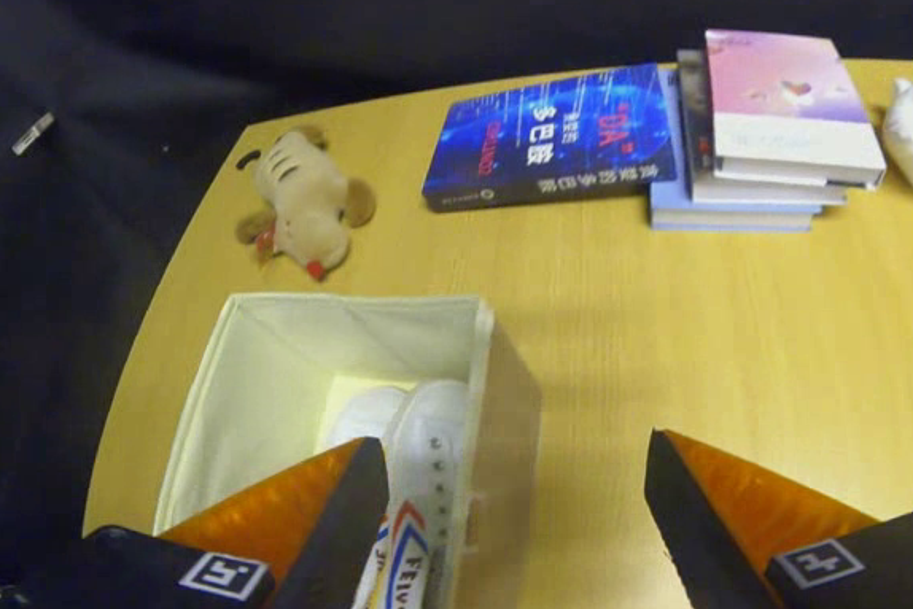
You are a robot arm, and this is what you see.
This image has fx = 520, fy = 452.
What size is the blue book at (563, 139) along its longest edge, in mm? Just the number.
265

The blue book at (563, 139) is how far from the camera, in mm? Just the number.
532

